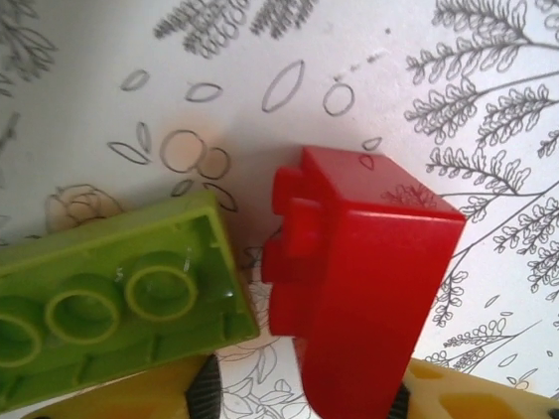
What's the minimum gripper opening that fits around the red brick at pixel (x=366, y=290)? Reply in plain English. A gripper closing on the red brick at pixel (x=366, y=290) needs an opening of about 34mm.
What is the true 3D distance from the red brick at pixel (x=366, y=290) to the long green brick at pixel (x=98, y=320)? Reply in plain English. The Euclidean distance from the red brick at pixel (x=366, y=290) to the long green brick at pixel (x=98, y=320) measures 56mm.
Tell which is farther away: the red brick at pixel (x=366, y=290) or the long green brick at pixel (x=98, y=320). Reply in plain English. Of the red brick at pixel (x=366, y=290) and the long green brick at pixel (x=98, y=320), the more remote from the camera is the long green brick.
